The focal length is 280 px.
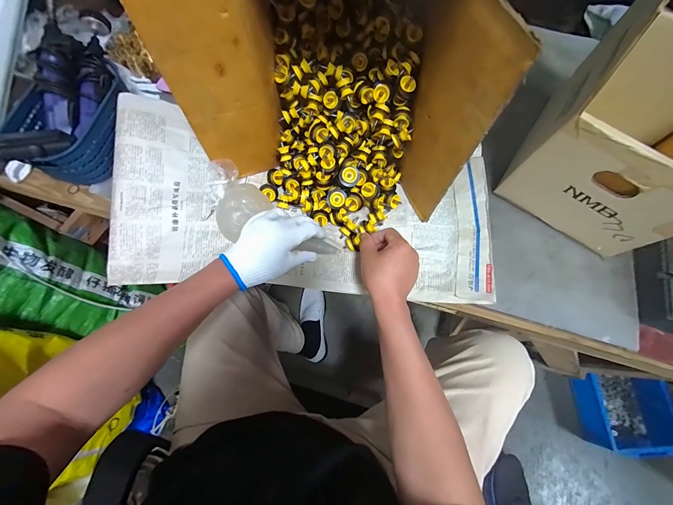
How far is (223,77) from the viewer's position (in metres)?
0.36

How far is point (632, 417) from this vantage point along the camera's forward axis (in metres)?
0.98

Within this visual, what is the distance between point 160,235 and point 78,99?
0.933 ft

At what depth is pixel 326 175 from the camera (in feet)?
1.60

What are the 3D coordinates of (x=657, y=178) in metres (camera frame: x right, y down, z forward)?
(0.419, -0.097, 0.370)

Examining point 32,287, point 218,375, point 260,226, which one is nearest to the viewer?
point 260,226

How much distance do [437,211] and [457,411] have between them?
0.34m

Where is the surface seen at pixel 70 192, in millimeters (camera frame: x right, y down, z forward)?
(-499, -112, 532)

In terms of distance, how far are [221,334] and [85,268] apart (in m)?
0.46

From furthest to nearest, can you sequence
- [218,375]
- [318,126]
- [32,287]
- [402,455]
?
[32,287] > [218,375] > [318,126] > [402,455]

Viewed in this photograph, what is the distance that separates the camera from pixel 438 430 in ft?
1.07

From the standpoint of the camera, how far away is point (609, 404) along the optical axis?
1.01m

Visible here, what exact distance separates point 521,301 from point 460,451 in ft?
0.92

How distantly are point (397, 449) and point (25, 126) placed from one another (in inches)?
30.07

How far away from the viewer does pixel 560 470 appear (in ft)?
3.08

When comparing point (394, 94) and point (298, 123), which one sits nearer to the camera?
point (394, 94)

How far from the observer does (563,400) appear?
3.282 feet

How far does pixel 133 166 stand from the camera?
0.48 m

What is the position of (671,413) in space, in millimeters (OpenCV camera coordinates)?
(1064, 512, 901)

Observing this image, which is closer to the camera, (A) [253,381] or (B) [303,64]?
(B) [303,64]

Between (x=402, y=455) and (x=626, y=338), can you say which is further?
(x=626, y=338)

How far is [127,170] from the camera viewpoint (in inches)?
18.82

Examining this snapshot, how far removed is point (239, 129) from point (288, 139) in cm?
9.8
